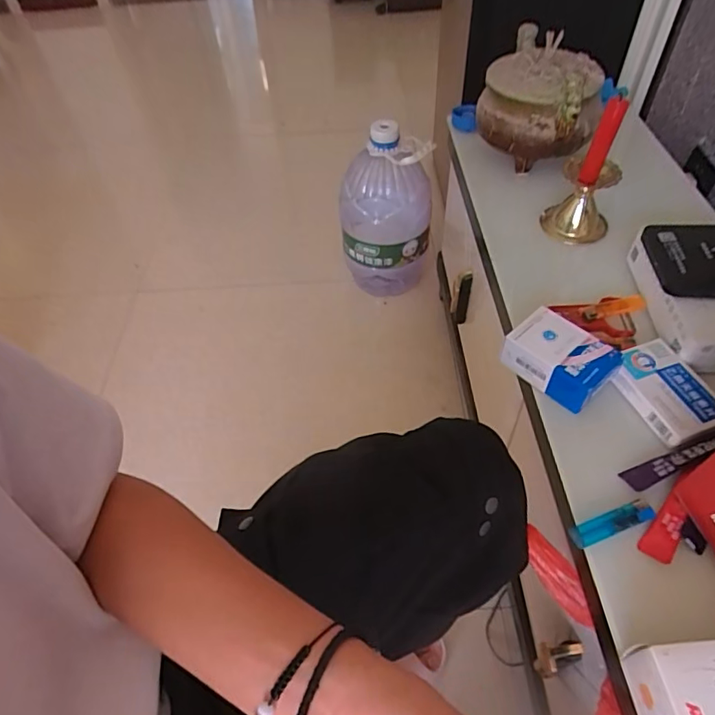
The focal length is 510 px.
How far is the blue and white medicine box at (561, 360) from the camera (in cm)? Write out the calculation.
Opposite edges: (515, 327), (601, 386)
Real size ≈ 11.4 cm
Size in pixels = sqrt((601 - 515)^2 + (386 - 327)^2) = 104 px
Depth = focal length * real size / size in pixels = 510 * 11.4 / 104 = 55.9 cm
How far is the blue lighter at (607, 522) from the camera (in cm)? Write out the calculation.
Opposite edges: (571, 540), (651, 506)
Real size ≈ 7.8 cm
Size in pixels = sqrt((651 - 571)^2 + (540 - 506)^2) = 87 px
Depth = focal length * real size / size in pixels = 510 * 7.8 / 87 = 45.7 cm
